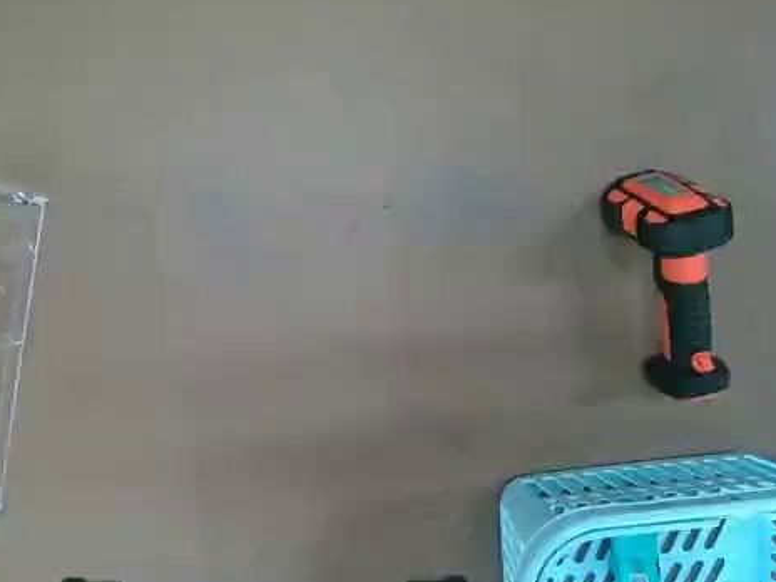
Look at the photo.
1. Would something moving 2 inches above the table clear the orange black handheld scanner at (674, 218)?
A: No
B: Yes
A
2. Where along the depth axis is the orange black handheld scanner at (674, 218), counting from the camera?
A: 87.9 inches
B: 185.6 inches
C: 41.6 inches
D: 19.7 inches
D
